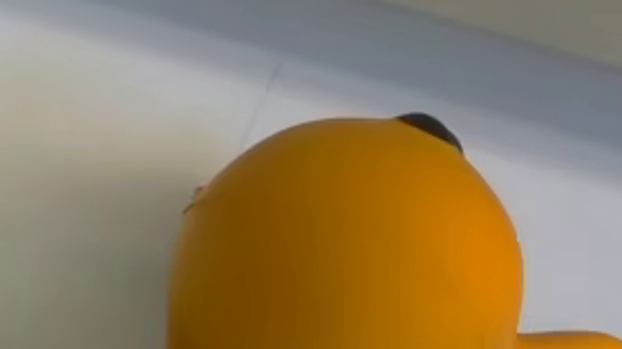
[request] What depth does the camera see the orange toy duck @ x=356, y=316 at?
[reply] About 8.9 centimetres.
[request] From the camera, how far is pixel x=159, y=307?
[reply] About 22.0 centimetres.
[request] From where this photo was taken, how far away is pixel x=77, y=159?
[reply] About 25.2 centimetres.
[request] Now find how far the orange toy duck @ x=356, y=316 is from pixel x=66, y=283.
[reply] About 15.7 centimetres.
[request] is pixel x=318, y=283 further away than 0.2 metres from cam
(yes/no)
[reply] No.
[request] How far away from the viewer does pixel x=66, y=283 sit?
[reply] About 22.2 centimetres.
